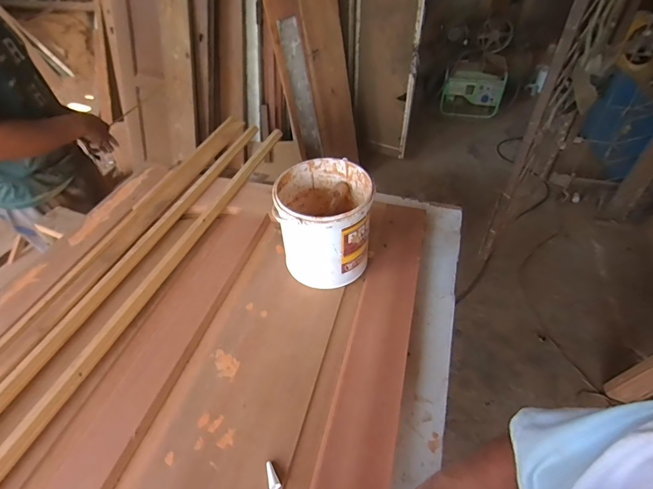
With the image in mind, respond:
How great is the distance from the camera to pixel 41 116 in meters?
0.973

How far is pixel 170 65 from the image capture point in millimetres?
1842

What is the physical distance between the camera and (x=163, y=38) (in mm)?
1790

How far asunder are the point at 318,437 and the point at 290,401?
2.75 inches

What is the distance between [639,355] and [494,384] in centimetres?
64.8

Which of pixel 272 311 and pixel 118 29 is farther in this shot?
pixel 118 29

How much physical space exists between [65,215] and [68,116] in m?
0.295

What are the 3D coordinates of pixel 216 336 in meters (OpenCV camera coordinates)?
(-0.203, 0.168, 0.657)

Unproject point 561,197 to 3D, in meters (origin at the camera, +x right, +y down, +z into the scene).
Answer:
(1.448, -0.290, 2.312)

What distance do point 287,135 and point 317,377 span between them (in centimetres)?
189.9

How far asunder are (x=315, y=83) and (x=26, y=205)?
5.056 feet

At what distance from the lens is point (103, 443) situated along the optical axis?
0.535 metres

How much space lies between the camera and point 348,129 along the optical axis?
2357mm

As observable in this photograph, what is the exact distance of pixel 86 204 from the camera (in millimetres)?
1177

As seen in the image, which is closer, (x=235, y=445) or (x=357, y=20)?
(x=235, y=445)

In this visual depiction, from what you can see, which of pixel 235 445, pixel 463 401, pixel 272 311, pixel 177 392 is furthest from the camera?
pixel 463 401

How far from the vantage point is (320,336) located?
657mm

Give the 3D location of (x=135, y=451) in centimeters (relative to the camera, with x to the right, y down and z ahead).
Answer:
(-28.3, 30.5, 52.5)

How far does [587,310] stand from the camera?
5.806 feet

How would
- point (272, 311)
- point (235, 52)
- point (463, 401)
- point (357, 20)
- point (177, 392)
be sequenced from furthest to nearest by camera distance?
point (357, 20) → point (235, 52) → point (463, 401) → point (272, 311) → point (177, 392)

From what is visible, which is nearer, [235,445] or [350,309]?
[235,445]

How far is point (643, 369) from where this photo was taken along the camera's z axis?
1404mm

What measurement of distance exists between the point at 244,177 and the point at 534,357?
1419 millimetres
